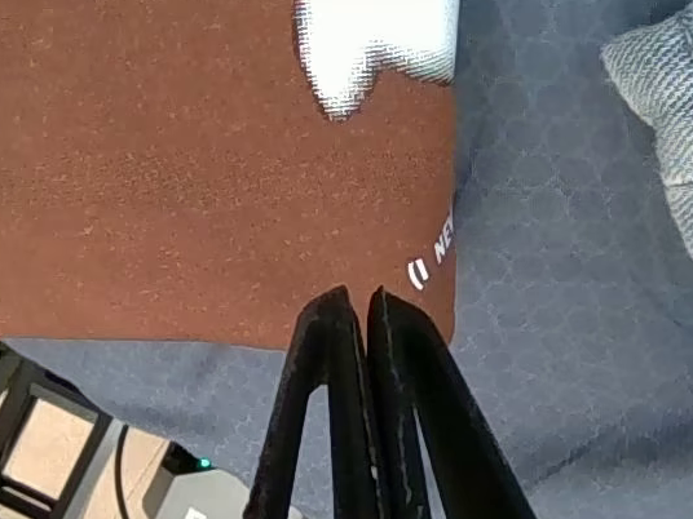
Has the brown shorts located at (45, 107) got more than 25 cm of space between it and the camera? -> no
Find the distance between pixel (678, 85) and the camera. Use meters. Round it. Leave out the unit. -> 0.13
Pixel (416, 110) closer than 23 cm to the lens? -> yes
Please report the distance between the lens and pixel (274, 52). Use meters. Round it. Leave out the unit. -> 0.15
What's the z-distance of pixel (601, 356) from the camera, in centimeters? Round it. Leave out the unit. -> 19
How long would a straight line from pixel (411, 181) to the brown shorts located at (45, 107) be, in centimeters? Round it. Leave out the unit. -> 7
